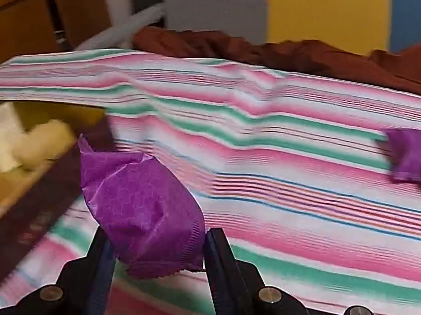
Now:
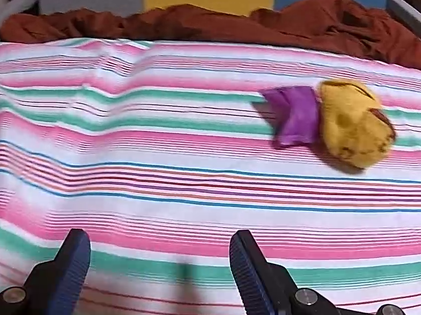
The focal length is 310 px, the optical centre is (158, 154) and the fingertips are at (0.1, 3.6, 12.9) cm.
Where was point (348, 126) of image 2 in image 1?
out of view
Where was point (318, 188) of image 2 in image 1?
out of view
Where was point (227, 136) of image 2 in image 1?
[352, 166]
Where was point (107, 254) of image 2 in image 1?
[244, 251]
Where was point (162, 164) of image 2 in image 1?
[297, 182]
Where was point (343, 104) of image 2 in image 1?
out of view
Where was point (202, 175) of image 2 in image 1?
[329, 196]
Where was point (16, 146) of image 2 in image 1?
[164, 147]
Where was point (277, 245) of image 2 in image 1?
[383, 263]
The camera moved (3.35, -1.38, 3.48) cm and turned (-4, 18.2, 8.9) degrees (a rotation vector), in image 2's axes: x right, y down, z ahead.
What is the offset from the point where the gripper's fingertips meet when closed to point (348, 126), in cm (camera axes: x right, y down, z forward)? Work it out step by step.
In image 1: out of view, so can't triangulate
Depth ≈ 19.8 cm
Right of the camera ≈ 14.1 cm
Down from the camera ≈ -2.0 cm
From the fingertips = (right, down, depth) − fingertips = (14.1, -2.0, 19.8) − (0.1, 3.6, 12.9) = (14.0, -5.6, 6.9) cm
Between the fingers? no
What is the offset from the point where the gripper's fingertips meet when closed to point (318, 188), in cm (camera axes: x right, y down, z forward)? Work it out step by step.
In image 1: out of view, so can't triangulate
Depth ≈ 20.4 cm
Right of the camera ≈ 11.7 cm
Down from the camera ≈ 2.5 cm
From the fingertips = (right, down, depth) − fingertips = (11.7, 2.5, 20.4) − (0.1, 3.6, 12.9) = (11.6, -1.1, 7.5) cm
Between the fingers? no
